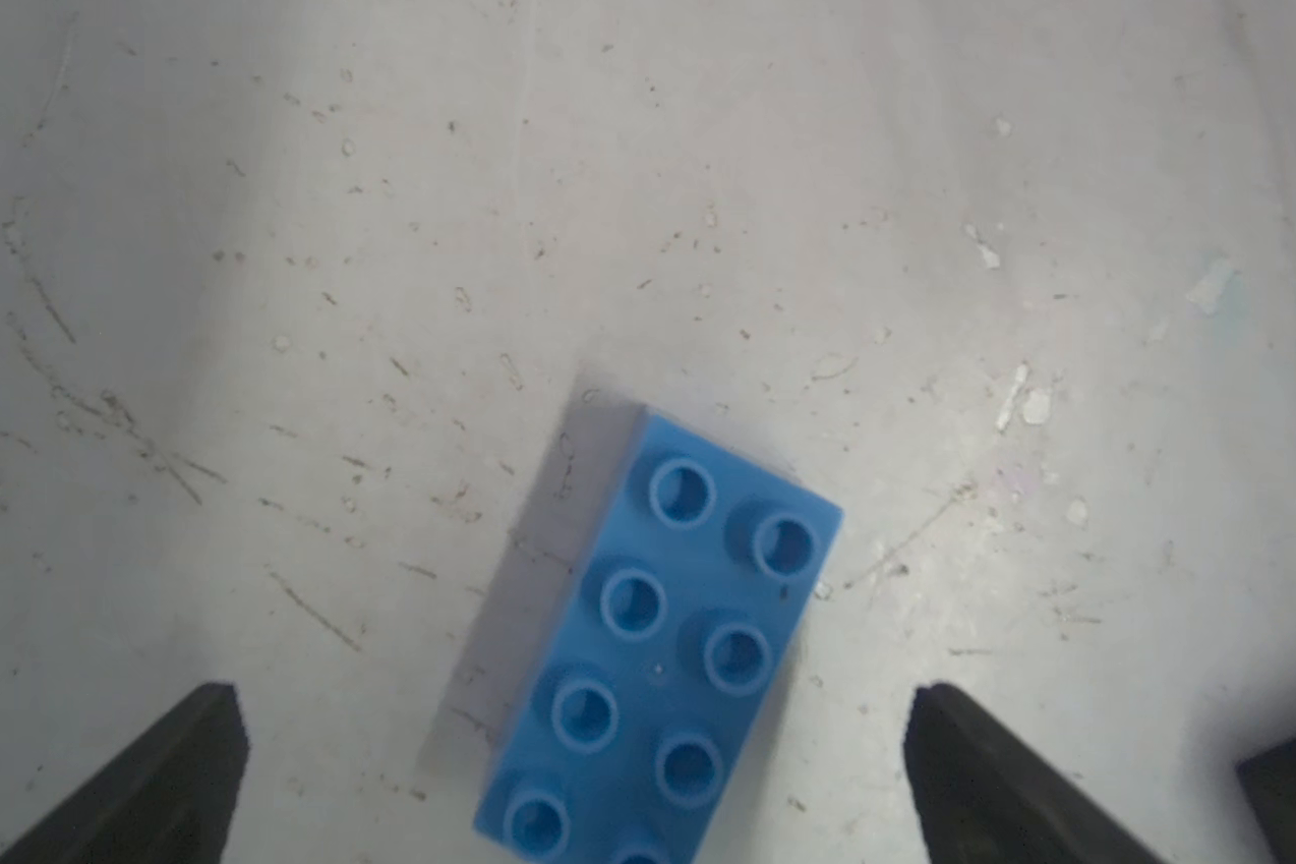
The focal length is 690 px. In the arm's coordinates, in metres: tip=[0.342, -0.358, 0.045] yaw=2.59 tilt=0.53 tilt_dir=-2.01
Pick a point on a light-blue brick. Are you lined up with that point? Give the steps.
Light-blue brick: pixel (654, 663)
Where the gripper would land: (589, 710)
Gap right in the image ~ 0.010 m
Gap up in the image ~ 0.005 m
Image right, in the arm's axes = (cos(yaw), sin(yaw)) = (cos(2.59), sin(2.59)) = (-0.852, 0.524)
Image up, in the arm's axes = (-sin(yaw), cos(yaw)) = (-0.524, -0.852)
Move = gap right * image right + gap up * image up = 0.010 * (-0.852, 0.524) + 0.005 * (-0.524, -0.852) = (-0.011, 0.001) m
Goal = tip + move = (0.342, -0.358) + (-0.011, 0.001) = (0.331, -0.357) m
Length of the move = sqrt((-0.011)**2 + 0.001**2) = 0.011 m
Lined up (within 0.02 m)? 0.011 < 0.02, so yes
